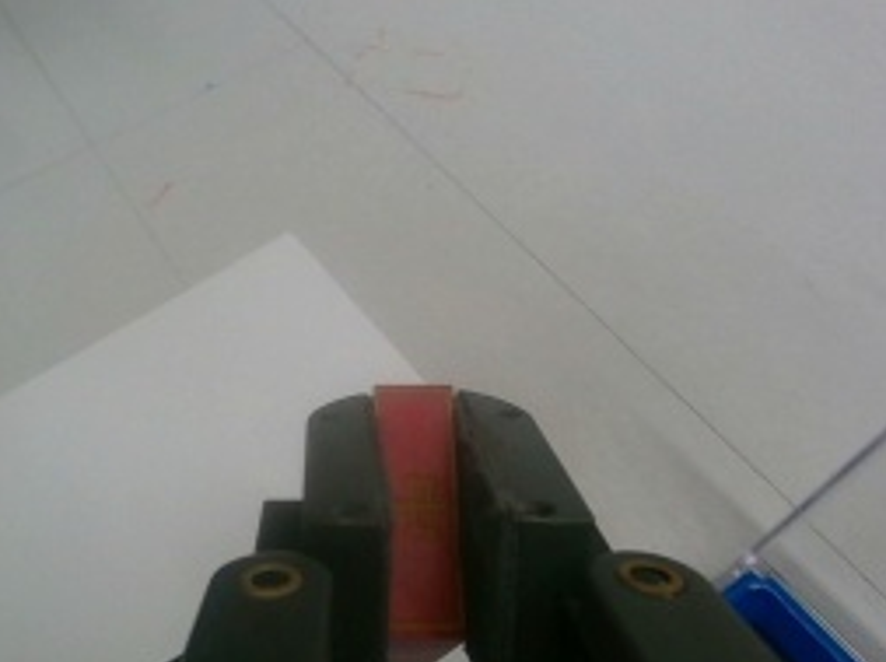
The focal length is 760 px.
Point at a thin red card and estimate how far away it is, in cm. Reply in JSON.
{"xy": [418, 523], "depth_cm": 9.7}
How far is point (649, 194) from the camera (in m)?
0.232
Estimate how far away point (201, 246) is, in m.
0.244
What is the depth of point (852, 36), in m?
0.258
